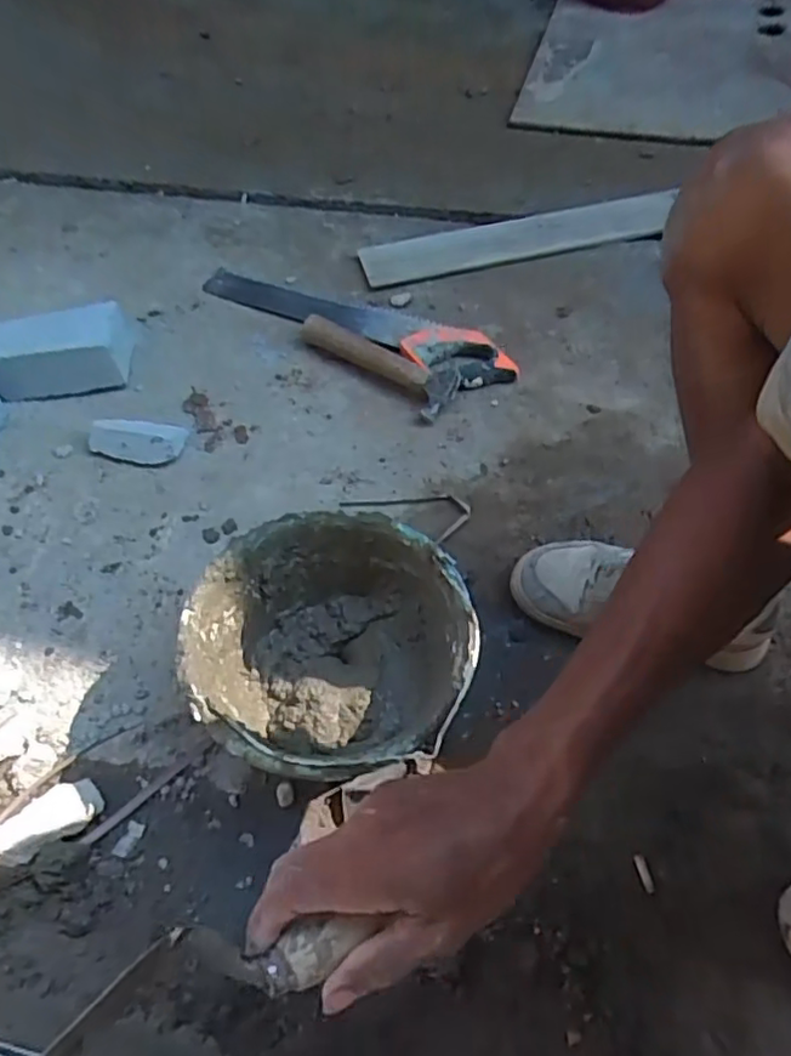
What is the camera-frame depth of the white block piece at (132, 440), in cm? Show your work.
Edge pixels: (88, 435), (183, 449)
Actual size parallel to the image plane ≈ 12.9 cm
Size in the image = √((183 - 88)² + (449 - 435)²) = 96 px
Focal length ≈ 710 px
Depth = focal length × actual size / size in the image = 710 × 12.9 / 96 = 95.4 cm
